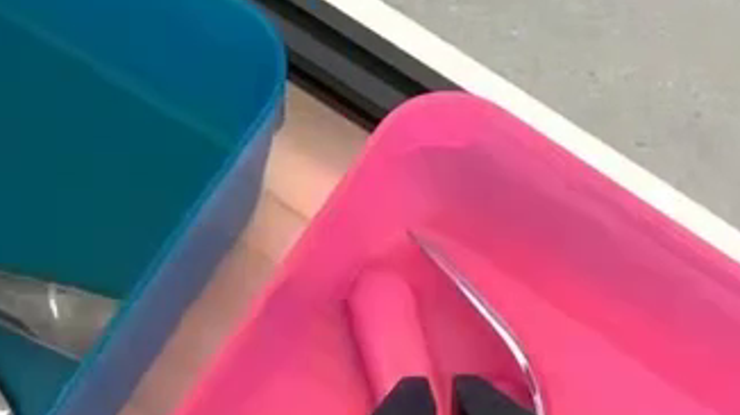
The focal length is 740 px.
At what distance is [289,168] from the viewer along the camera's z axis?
0.741ft

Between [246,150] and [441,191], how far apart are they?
61 mm

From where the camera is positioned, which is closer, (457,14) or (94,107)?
(94,107)

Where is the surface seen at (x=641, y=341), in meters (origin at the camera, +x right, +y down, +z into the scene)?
(0.078, 0.038, 0.207)

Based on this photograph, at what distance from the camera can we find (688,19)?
128.0cm

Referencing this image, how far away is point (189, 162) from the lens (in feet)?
0.734

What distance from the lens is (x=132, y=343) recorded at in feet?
0.551

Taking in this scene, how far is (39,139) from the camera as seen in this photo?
0.735 feet

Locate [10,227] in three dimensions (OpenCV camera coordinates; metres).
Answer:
(-0.104, 0.006, 0.214)

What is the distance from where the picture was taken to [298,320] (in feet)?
0.665

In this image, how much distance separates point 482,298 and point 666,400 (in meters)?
0.062

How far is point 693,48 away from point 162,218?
4.058 ft

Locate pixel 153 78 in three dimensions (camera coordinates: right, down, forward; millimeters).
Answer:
(-64, -38, 223)

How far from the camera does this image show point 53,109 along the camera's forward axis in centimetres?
22.7

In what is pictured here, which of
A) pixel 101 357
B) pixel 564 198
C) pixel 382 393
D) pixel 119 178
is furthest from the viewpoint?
pixel 119 178

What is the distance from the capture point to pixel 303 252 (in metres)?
0.160

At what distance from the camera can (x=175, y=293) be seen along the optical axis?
0.182 m

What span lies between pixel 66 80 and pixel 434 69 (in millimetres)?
112

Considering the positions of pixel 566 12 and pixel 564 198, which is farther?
pixel 566 12

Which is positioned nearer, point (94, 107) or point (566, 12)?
point (94, 107)

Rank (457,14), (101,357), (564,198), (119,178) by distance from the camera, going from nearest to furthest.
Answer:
(101,357)
(564,198)
(119,178)
(457,14)

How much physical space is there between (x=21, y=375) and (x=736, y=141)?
123.1 cm
